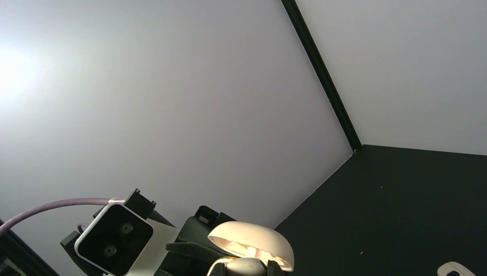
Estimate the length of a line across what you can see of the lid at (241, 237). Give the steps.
Physical size ≈ 4.5 cm
Edges: (213, 229), (293, 254)
Apparent size = √((293 - 213)² + (254 - 229)²) = 84 px
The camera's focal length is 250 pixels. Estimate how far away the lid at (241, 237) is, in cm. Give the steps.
Depth = focal length · physical size / apparent size = 250 · 4.5 / 84 = 13.4 cm
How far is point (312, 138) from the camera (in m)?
0.902
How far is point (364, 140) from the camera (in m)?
0.945
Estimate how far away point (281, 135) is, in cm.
85.1
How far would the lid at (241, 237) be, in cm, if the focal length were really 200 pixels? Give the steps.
Depth = focal length · physical size / apparent size = 200 · 4.5 / 84 = 10.7 cm
